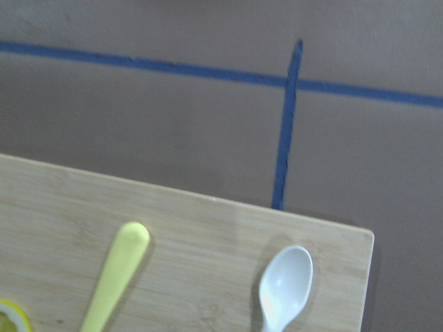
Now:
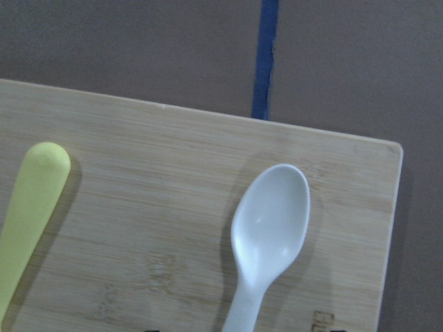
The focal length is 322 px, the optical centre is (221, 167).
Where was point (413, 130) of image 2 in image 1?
[381, 220]
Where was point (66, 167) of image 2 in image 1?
[147, 240]
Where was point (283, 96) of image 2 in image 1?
[294, 192]
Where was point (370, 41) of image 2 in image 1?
[353, 157]
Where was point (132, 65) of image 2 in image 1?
[190, 166]
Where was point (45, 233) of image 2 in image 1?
[127, 285]
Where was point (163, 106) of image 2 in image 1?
[213, 199]
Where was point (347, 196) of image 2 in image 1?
[337, 267]
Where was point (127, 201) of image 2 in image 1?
[186, 264]
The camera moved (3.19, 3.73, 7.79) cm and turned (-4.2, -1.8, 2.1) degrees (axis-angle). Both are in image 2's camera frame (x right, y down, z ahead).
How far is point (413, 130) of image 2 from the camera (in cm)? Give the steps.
In image 1: (381, 220)
Lens distortion: small
Without the rotation = (381, 220) rotated by (4.2, 1.8, -2.1) degrees = (394, 191)
Parallax in y = 191 - 130 = 61 px
Pixels from centre = 191 - 167 = 24 px
Depth = (focal length * move down - pixels from centre * move ahead) / parallax = (322 * 3.73 - 24 * 7.79) / 61 = (1201.06 - 186.96) / 61 = 1014.1 / 61 = 16.6 cm
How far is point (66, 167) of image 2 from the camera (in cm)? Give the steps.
In image 1: (147, 240)
Lens distortion: small
Without the rotation = (147, 240) rotated by (4.2, 1.8, -2.1) degrees = (161, 218)
Parallax in x = 161 - 66 = 95 px
Pixels from centre = 161 - 221 = -60 px
Depth = (focal length * move right - pixels from centre * move ahead) / parallax = (322 * 3.19 - (-60) * 7.79) / 95 = (1027.18 - (-467.4)) / 95 = 1494.58 / 95 = 15.7 cm
